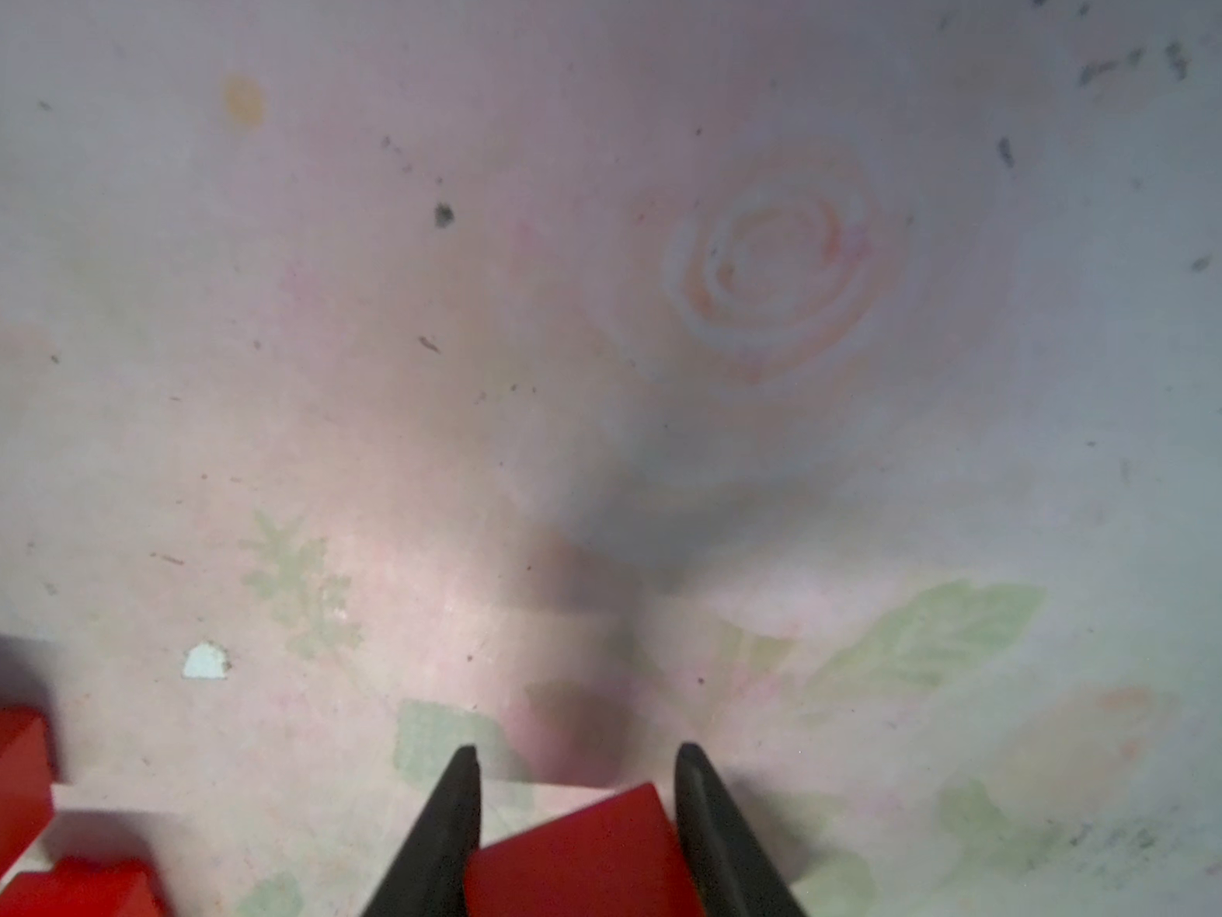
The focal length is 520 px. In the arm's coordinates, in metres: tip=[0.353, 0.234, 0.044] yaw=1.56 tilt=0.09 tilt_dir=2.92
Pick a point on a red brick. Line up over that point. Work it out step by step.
Red brick: at (580, 856)
Spot straight below the gripper: (569, 767)
Gap right in the picture ≈ 0.001 m
Gap up in the picture ≈ 0.002 m
Picture right, in the arm's axes = (cos(yaw), sin(yaw)) = (cos(1.56), sin(1.56)) = (0.011, 1.000)
Picture up, in the arm's axes = (-sin(yaw), cos(yaw)) = (-1.000, 0.011)
Move = gap right × picture right + gap up × picture up = 0.001 × (0.011, 1.000) + 0.002 × (-1.000, 0.011) = (-0.002, 0.001) m
New position = tip + move = (0.353, 0.234) + (-0.002, 0.001) = (0.351, 0.235) m
Length of the move = √((-0.002)² + 0.001²) = 0.002 m
Already lined up (within 0.02 m)? 0.002 < 0.02, so yes
